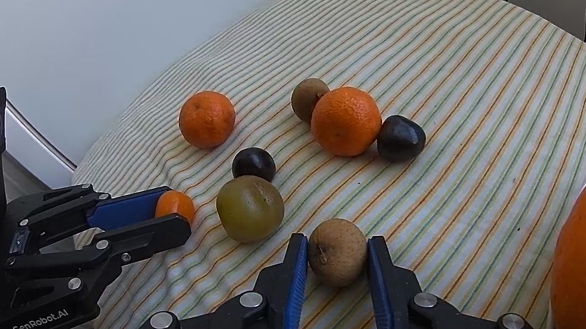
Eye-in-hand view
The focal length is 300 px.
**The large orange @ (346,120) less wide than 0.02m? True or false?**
False

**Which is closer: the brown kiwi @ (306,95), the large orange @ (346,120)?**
The large orange

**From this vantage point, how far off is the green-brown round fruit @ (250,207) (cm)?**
~13.0cm

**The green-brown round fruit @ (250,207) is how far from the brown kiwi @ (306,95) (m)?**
~0.076m

